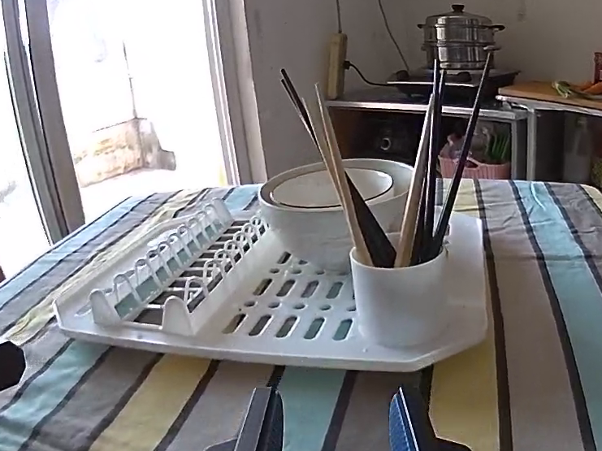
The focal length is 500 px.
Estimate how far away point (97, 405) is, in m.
0.326
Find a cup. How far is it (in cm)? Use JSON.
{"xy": [400, 306], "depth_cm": 33.0}
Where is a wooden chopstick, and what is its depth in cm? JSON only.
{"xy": [356, 233], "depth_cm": 36.0}
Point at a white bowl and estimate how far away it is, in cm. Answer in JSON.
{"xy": [315, 233], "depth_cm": 42.2}
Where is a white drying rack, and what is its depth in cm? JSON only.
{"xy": [265, 310], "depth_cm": 41.6}
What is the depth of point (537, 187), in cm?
64.5
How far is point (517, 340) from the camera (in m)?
0.356
